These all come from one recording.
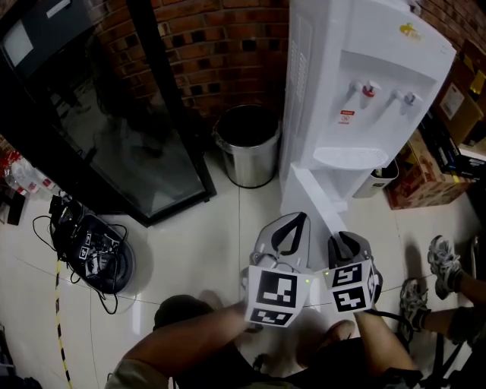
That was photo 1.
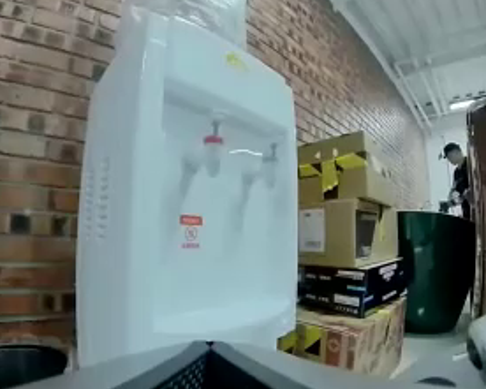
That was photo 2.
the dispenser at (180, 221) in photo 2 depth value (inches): 12.4
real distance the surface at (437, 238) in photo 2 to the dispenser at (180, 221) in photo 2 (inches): 58.7
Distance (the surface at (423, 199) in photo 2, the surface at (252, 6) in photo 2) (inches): 158.8
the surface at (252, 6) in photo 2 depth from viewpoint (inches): 46.0
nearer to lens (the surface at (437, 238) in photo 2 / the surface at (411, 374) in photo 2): surface at (411, 374) in photo 2
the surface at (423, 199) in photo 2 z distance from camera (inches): 153.4
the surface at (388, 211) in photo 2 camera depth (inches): 43.1
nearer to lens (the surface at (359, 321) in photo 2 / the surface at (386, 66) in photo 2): surface at (359, 321) in photo 2
